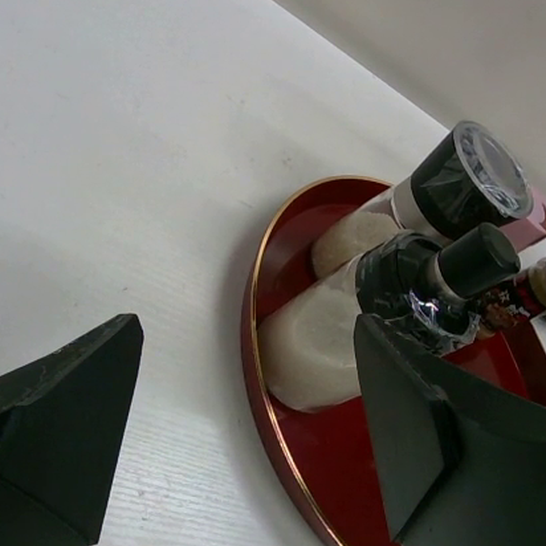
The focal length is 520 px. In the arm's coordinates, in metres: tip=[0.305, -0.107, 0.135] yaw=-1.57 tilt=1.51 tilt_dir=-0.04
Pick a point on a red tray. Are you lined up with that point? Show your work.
Red tray: at (320, 452)
Spot straight below the gripper: (97, 434)
Offset right in the picture ≈ 0.125 m
Offset up in the picture ≈ 0.010 m (measured parallel to the ground, though from here the point appears below the landing spot)
Picture right, in the arm's axes = (cos(yaw), sin(yaw)) = (cos(-1.57), sin(-1.57)) = (0.001, -1.000)
Picture up, in the arm's axes = (-sin(yaw), cos(yaw)) = (1.000, 0.001)
Move = offset right × picture right + offset up × picture up = 0.125 × (0.001, -1.000) + 0.010 × (1.000, 0.001) = (0.010, -0.125) m
New position = tip + move = (0.305, -0.107) + (0.010, -0.125) = (0.315, -0.232) m
Distance to move = √(0.010² + (-0.125)²) = 0.125 m
Lined up (within 0.02 m)? 0.125 ≥ 0.02, so no
